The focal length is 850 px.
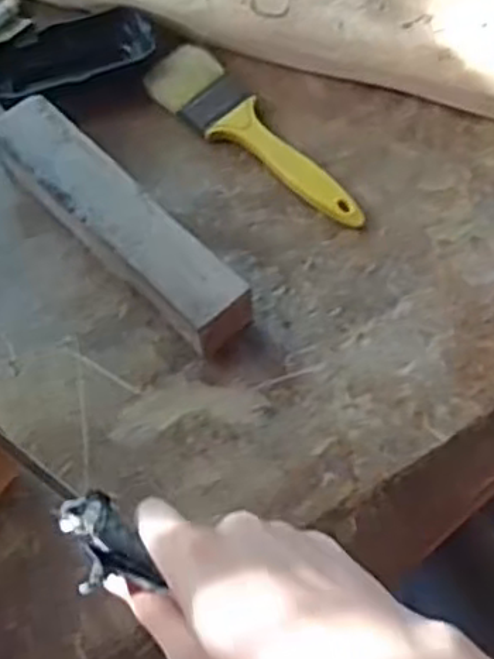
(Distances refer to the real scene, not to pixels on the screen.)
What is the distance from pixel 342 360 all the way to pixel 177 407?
9.9cm

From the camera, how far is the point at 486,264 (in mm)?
525

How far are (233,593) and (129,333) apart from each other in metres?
0.206

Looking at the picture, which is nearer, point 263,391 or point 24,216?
point 263,391

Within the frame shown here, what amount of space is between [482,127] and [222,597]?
379 millimetres

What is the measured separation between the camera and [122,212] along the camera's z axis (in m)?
0.485

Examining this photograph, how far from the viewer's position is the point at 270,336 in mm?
499

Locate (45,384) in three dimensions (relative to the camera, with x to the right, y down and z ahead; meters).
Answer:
(-0.115, 0.031, 0.478)

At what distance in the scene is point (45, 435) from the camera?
463 mm

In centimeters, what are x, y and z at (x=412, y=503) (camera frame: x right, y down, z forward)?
(9.1, 9.6, 47.3)

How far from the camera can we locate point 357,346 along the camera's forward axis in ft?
1.636

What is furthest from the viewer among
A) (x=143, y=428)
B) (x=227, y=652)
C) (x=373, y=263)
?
(x=373, y=263)

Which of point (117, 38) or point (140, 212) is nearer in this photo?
point (140, 212)

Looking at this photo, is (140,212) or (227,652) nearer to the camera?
(227,652)

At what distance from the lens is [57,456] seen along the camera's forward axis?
0.456 meters

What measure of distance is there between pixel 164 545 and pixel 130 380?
144mm

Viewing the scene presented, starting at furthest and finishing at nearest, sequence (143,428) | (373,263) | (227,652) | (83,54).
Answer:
1. (83,54)
2. (373,263)
3. (143,428)
4. (227,652)

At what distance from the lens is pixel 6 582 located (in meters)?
0.426

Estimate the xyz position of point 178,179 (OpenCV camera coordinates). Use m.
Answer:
(-0.044, -0.096, 0.550)

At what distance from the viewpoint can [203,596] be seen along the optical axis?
330 mm

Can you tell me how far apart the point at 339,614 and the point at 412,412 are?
182 millimetres

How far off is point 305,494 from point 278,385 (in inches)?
2.53

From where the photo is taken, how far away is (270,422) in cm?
47.2
